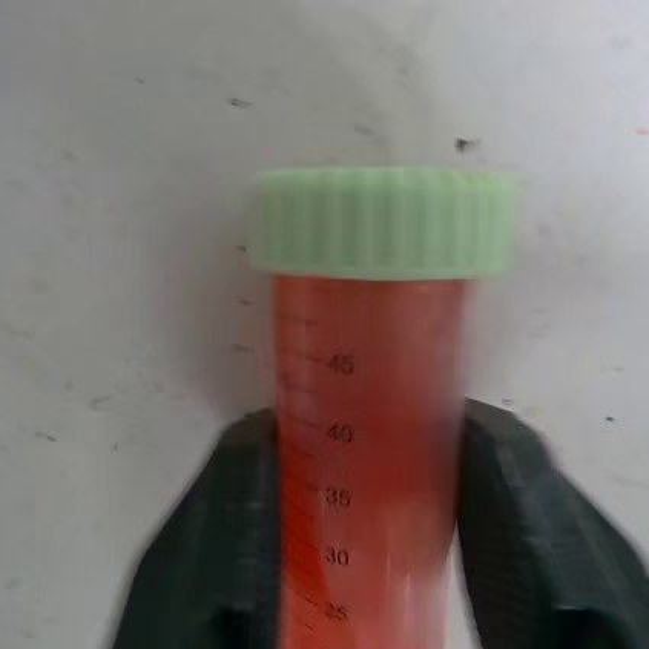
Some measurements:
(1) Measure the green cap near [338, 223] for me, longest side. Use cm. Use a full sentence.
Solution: End to end, the green cap near [338, 223] spans about 3.2 centimeters.
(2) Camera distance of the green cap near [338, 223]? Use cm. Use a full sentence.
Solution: Seen from the camera, the green cap near [338, 223] lies at a depth of 6.9 centimeters.
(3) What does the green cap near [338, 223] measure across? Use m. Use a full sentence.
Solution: The true width of the green cap near [338, 223] is 0.012 meters.
